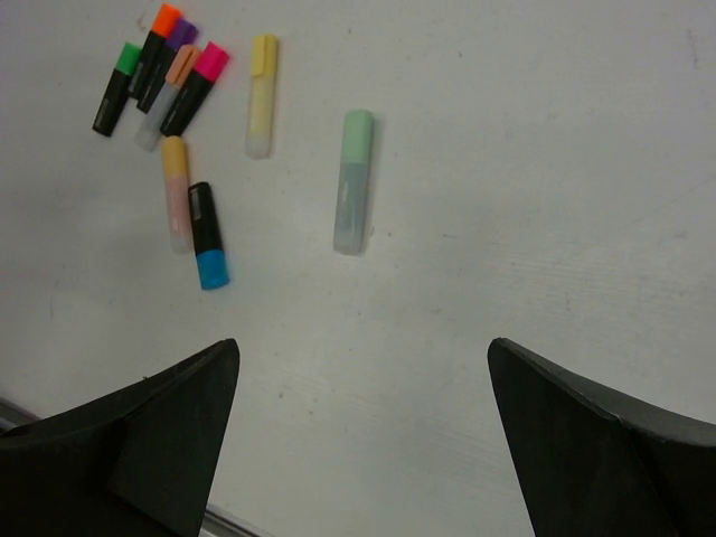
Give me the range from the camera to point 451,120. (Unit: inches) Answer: It's 13.6 in away.
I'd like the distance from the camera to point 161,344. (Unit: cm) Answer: Around 43.4 cm.
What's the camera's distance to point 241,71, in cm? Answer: Approximately 43.2 cm.
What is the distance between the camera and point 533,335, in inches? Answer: 12.1 in or so.
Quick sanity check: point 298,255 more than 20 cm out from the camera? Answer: Yes.
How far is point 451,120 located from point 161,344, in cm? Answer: I get 34.2 cm.
